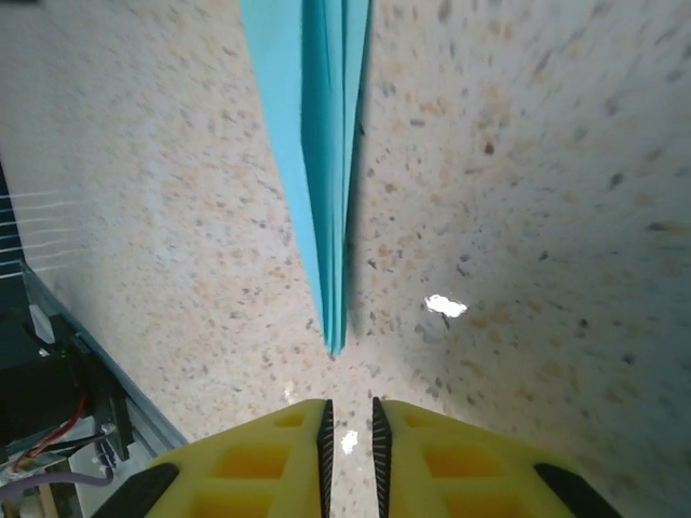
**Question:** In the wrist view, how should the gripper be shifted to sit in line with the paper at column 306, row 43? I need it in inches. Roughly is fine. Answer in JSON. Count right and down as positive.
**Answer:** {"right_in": 0, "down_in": -3}

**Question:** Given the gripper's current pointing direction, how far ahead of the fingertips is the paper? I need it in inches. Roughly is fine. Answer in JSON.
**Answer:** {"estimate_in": 2}

